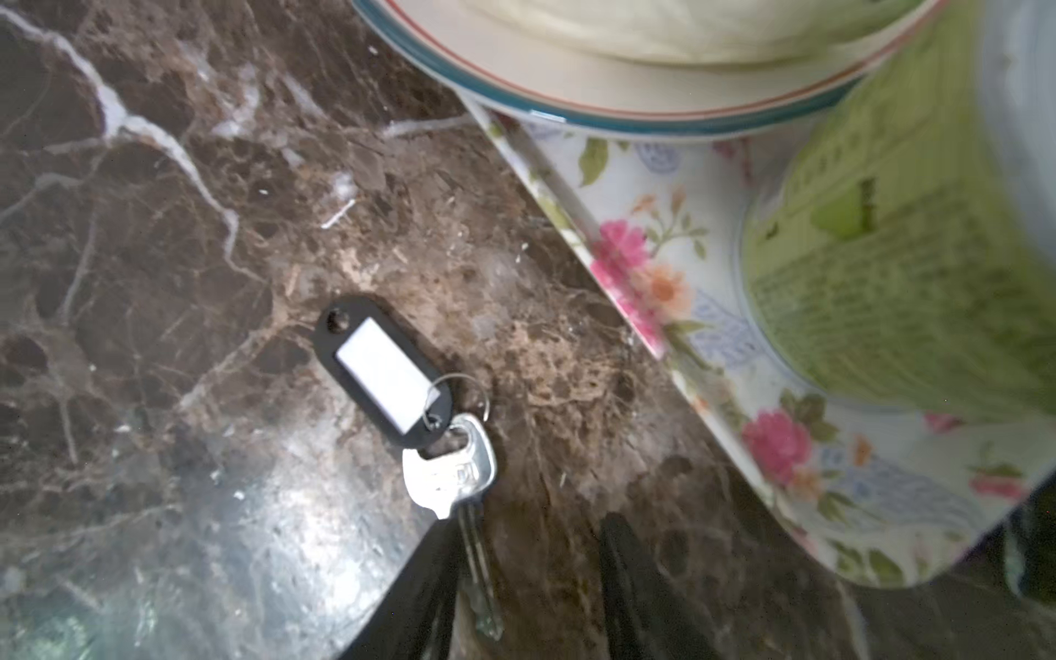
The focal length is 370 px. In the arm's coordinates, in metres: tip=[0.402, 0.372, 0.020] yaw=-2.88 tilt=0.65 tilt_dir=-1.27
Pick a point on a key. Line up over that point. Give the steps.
Key: pixel (452, 474)
Going straight down, the gripper lands at: (524, 530)
Offset right in the image ≈ -0.020 m
Offset up in the image ≈ 0.014 m
Image right, in the arm's axes = (cos(yaw), sin(yaw)) = (cos(-2.88), sin(-2.88)) = (-0.966, -0.259)
Image up, in the arm's axes = (-sin(yaw), cos(yaw)) = (0.259, -0.966)
Move = offset right × image right + offset up × image up = -0.020 × (-0.966, -0.259) + 0.014 × (0.259, -0.966) = (0.023, -0.008) m
Target = tip + move = (0.402, 0.372) + (0.023, -0.008) = (0.425, 0.364) m
Distance to move = √(0.023² + (-0.008)²) = 0.024 m
Lined up to begin with (within 0.02 m)? 0.024 ≥ 0.02, so no
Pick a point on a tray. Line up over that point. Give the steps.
Tray: pixel (686, 320)
Going straight down, the gripper lands at: (524, 530)
Offset right in the image ≈ 0.045 m
Offset up in the image ≈ 0.051 m
Image right, in the arm's axes = (cos(yaw), sin(yaw)) = (cos(-2.88), sin(-2.88)) = (-0.966, -0.259)
Image up, in the arm's axes = (-sin(yaw), cos(yaw)) = (0.259, -0.966)
Move = offset right × image right + offset up × image up = 0.045 × (-0.966, -0.259) + 0.051 × (0.259, -0.966) = (-0.030, -0.061) m
Target = tip + move = (0.402, 0.372) + (-0.030, -0.061) = (0.372, 0.311) m
Distance to move = √((-0.030)² + (-0.061)²) = 0.068 m
Lined up to begin with (within 0.02 m)? 0.068 ≥ 0.02, so no
